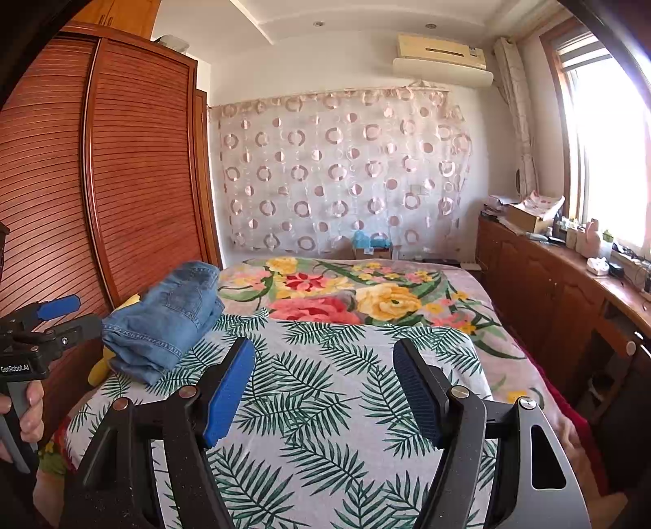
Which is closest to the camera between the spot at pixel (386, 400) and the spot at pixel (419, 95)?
the spot at pixel (386, 400)
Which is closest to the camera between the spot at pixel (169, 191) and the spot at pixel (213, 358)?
the spot at pixel (213, 358)
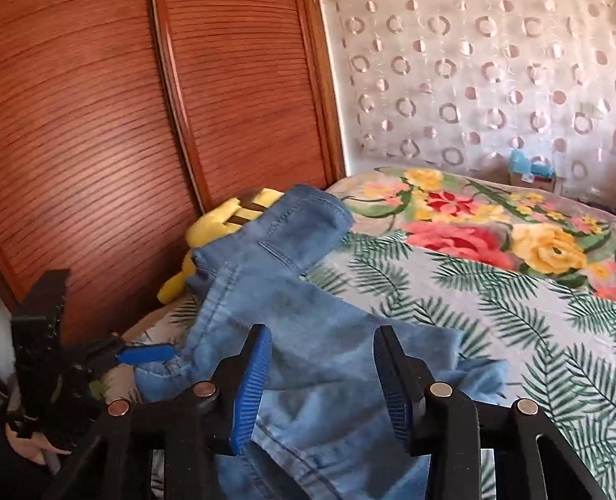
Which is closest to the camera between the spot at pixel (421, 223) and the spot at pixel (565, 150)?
the spot at pixel (421, 223)
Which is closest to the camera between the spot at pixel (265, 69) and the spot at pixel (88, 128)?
the spot at pixel (88, 128)
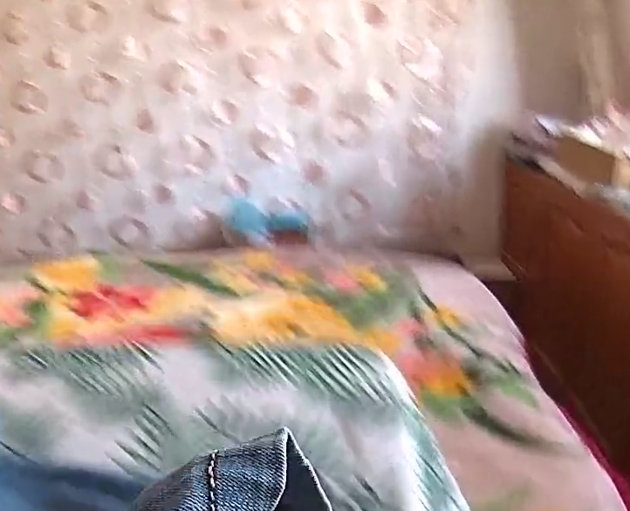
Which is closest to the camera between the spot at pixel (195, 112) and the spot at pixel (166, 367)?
the spot at pixel (166, 367)
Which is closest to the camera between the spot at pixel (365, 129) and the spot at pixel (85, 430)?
the spot at pixel (85, 430)
